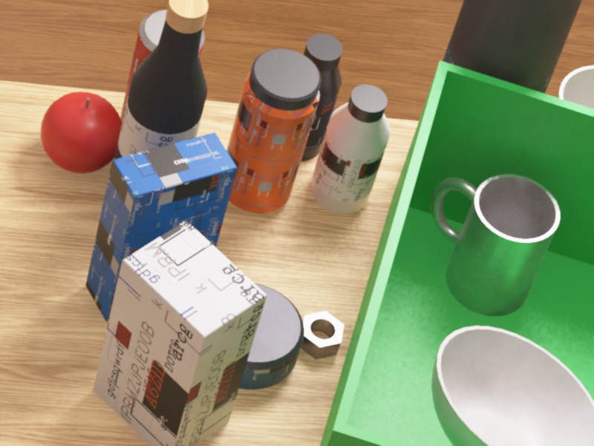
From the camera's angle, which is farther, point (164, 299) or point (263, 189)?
point (263, 189)

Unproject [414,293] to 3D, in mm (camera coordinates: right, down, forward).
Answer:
(96, 58, 2077)

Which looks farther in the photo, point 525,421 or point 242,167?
point 242,167

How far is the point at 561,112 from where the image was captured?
6.608 ft

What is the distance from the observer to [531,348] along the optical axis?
192.1cm

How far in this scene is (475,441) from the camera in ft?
5.946

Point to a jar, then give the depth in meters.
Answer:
(272, 128), 2.016 meters

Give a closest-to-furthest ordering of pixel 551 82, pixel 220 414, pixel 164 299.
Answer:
pixel 164 299 → pixel 220 414 → pixel 551 82

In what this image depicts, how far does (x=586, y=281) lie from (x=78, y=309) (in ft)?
1.416

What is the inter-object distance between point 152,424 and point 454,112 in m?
0.360

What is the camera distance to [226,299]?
71.99 inches

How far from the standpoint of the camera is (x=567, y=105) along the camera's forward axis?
2.011 m

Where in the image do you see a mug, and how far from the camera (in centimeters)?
(497, 241), 201.0 centimeters

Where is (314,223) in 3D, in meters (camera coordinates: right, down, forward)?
(0.014, 0.000, 2.108)

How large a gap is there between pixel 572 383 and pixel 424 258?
23.2 centimetres

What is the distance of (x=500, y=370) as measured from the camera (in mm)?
1924

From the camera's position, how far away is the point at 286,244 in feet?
6.850

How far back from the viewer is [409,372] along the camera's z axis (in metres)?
2.024

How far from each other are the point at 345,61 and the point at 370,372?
1262 millimetres
